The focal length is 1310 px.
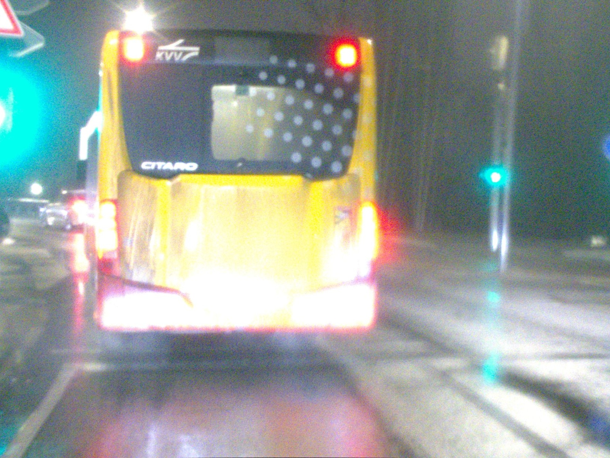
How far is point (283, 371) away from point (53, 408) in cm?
274

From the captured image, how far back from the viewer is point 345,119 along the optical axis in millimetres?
11134

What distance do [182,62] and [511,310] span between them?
359 inches

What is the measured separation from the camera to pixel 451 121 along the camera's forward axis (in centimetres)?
5793

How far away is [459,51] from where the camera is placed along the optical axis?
189 ft

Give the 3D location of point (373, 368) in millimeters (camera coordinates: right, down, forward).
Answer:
(637, 1276, 12102)

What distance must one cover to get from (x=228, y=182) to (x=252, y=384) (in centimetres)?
172

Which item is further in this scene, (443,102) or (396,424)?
(443,102)

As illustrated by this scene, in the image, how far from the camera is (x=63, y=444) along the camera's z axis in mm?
8315

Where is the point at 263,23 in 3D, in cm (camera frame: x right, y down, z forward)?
(-35, -173, 1106)

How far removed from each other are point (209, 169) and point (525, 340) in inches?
197

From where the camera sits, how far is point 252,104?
11.0 metres

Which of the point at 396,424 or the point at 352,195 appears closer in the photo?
the point at 396,424

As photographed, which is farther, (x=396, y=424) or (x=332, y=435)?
(x=332, y=435)

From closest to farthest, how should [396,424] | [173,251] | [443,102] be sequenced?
[396,424] < [173,251] < [443,102]

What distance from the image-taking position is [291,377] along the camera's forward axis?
11.4 m

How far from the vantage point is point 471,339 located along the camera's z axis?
47.5 feet

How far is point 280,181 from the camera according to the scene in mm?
11080

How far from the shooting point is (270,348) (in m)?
11.1

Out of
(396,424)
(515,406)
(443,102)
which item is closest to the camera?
(396,424)

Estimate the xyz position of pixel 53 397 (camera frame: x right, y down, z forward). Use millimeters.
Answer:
(-1968, 1308, 10199)

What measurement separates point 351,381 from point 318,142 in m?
2.05

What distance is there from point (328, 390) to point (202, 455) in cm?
120
